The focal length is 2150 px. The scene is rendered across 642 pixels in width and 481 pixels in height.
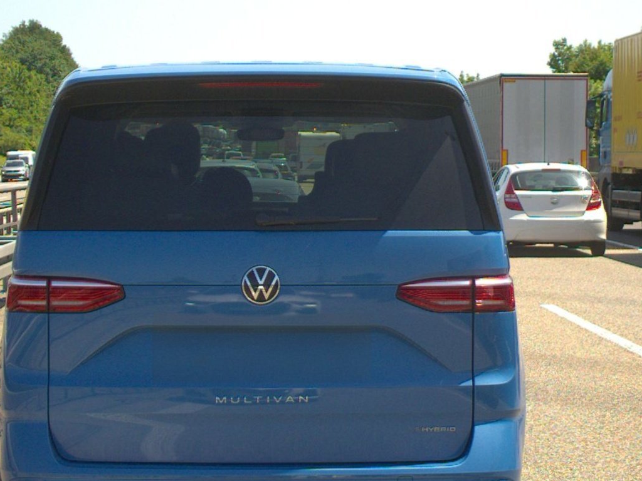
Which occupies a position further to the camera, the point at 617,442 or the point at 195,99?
the point at 617,442

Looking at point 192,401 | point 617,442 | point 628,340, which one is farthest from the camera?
point 628,340

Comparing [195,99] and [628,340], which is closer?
[195,99]

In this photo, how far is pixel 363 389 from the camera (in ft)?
23.7

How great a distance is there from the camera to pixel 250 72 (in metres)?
7.62

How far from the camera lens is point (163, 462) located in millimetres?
7196

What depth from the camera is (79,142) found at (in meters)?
7.33

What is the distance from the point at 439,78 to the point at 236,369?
1.46 metres

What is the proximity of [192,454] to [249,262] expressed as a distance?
2.18 ft

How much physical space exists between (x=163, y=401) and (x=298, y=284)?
0.61 metres

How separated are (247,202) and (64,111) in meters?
0.71

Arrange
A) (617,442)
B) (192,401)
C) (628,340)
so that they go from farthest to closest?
(628,340), (617,442), (192,401)

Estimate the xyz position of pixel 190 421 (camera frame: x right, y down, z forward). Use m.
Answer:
(-0.44, 0.60, 7.19)

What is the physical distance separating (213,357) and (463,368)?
84 centimetres

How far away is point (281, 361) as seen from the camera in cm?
722

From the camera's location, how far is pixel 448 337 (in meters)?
7.23

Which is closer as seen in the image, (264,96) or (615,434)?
(264,96)

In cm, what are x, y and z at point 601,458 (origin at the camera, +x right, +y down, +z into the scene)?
(145, 112, 1119)

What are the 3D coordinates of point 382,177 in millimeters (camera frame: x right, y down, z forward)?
(210, -213, 7314)

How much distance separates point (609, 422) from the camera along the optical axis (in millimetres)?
12733

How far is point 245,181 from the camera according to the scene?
7.78 m

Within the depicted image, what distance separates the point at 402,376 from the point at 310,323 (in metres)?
0.36

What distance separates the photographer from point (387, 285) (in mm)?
7216
